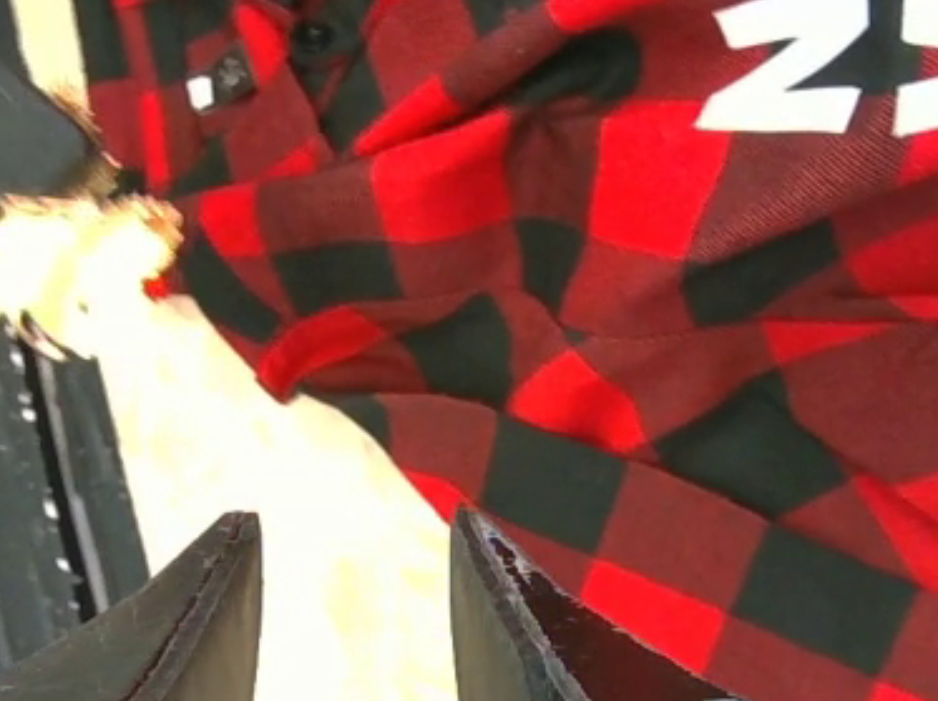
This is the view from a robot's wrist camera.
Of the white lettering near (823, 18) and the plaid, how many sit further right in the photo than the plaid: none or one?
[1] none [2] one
[2]
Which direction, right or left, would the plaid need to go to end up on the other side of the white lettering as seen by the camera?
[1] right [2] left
[1]
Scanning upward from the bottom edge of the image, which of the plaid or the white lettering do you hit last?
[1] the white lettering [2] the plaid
[1]
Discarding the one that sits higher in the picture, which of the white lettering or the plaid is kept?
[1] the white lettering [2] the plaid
[2]
